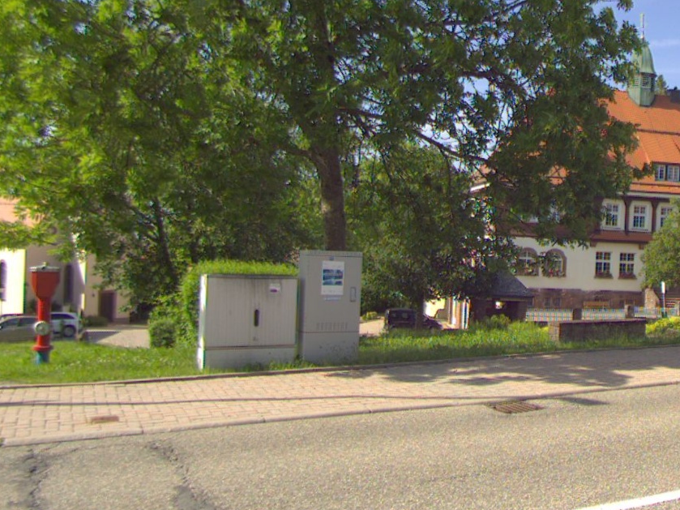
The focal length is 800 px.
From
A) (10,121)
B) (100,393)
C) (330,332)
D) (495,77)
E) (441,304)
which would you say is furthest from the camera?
(441,304)

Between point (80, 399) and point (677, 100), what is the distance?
64.5 meters

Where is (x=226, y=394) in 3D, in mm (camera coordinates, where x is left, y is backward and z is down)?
(1039, -8038, 1289)

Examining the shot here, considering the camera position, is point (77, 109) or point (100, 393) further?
point (77, 109)

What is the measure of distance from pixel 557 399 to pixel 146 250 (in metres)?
15.8

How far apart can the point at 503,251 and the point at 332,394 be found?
7287mm

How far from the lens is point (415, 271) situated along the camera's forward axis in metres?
44.6

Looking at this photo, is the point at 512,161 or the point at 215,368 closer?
the point at 215,368

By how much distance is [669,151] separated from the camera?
58.2 metres

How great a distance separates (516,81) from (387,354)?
5.06m

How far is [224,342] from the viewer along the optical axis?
33.4ft

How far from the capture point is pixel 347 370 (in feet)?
31.0

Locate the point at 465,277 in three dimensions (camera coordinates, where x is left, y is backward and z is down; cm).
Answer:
(-718, -4500, 124)

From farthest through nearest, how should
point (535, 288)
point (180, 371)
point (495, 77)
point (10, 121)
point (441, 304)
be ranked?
point (441, 304) > point (535, 288) > point (495, 77) > point (10, 121) > point (180, 371)

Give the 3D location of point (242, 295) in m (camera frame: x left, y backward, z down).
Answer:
(1.13, -10.21, 0.48)

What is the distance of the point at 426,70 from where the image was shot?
1072cm

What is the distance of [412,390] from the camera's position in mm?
8266

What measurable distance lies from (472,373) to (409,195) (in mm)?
7095

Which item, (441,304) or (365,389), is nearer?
(365,389)

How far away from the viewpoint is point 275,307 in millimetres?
10328

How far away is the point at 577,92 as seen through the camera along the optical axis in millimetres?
11782

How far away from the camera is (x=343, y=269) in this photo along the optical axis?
10603mm

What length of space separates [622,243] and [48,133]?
167 ft
